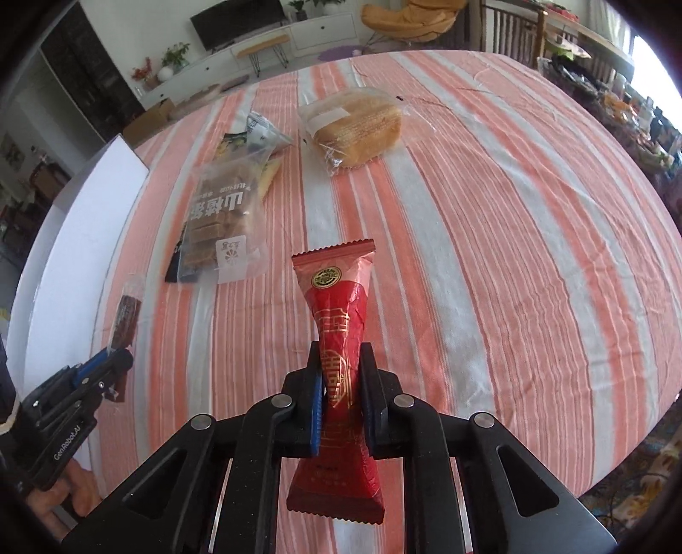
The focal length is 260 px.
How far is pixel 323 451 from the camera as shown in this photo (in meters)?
0.07

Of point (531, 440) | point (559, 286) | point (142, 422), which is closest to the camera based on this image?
point (531, 440)

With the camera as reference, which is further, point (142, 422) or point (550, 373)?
point (142, 422)

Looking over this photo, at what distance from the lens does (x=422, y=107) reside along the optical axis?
0.866 feet

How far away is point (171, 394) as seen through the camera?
0.567ft

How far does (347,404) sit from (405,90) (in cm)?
38.8

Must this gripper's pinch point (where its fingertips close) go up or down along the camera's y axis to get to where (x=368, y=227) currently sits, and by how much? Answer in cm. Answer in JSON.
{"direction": "up", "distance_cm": 7.9}

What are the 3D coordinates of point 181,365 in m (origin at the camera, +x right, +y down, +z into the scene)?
(-0.129, 0.069, 0.182)

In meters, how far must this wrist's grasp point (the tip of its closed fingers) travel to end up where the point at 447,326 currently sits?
0.07

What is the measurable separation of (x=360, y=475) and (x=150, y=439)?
0.684 ft

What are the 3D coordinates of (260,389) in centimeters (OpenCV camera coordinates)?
(-5.3, 7.3, 16.3)

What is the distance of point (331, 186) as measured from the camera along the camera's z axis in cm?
22.8

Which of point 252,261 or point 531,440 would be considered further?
point 252,261

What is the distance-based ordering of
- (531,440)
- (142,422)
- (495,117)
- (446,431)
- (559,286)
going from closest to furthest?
1. (446,431)
2. (531,440)
3. (559,286)
4. (142,422)
5. (495,117)

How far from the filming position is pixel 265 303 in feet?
0.62

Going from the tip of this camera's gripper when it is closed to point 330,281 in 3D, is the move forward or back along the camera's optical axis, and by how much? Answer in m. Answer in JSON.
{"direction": "back", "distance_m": 0.020}

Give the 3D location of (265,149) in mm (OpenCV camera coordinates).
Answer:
(-69, -127, 222)

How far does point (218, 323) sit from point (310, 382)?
13.7cm

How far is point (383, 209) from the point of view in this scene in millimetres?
205

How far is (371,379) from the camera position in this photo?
0.288ft

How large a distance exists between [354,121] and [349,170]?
4.9cm

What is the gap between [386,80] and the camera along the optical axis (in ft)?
1.04

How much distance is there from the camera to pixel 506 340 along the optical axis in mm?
143

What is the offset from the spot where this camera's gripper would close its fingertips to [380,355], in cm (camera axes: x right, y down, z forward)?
(2.5, 0.9, 2.9)

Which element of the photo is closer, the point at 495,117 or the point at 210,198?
the point at 210,198

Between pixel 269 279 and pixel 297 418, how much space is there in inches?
5.55

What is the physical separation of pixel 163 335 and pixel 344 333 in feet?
0.63
